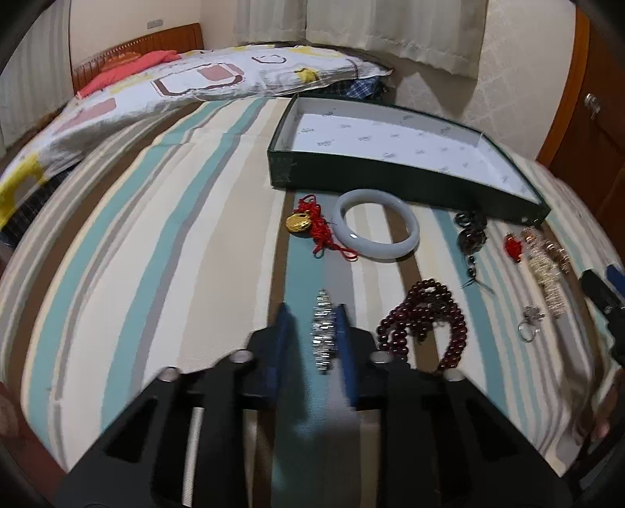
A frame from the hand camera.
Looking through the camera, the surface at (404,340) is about 0.116 m away.
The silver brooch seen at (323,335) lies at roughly 0.123 m from the camera.
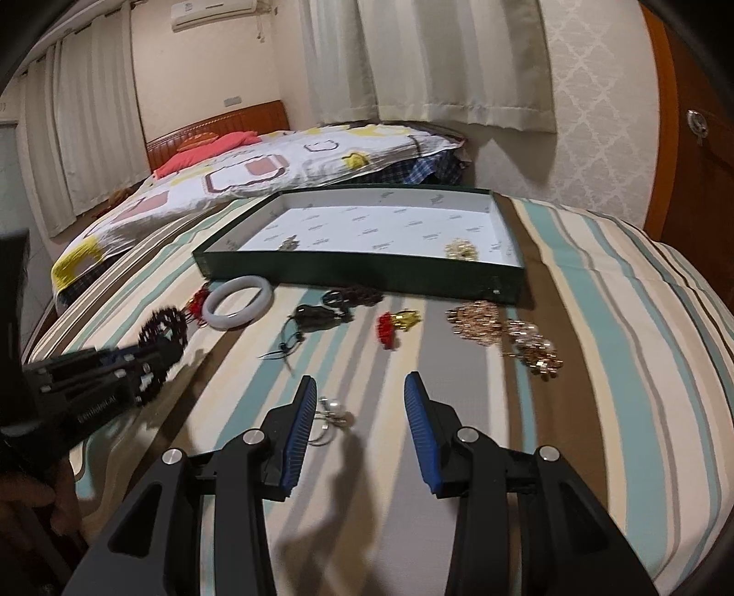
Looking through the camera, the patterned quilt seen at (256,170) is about 0.729 m away.
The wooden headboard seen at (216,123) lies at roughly 1.934 m from the camera.
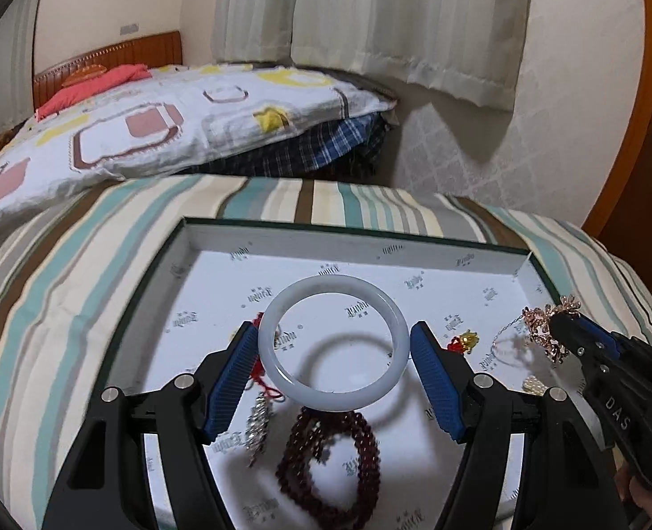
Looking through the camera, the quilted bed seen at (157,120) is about 0.456 m away.
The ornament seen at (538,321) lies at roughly 0.149 m from the camera.
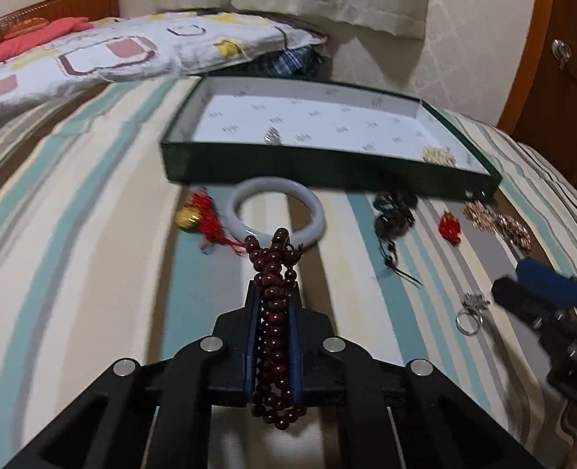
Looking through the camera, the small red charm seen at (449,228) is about 0.202 m away.
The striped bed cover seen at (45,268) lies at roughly 0.133 m from the camera.
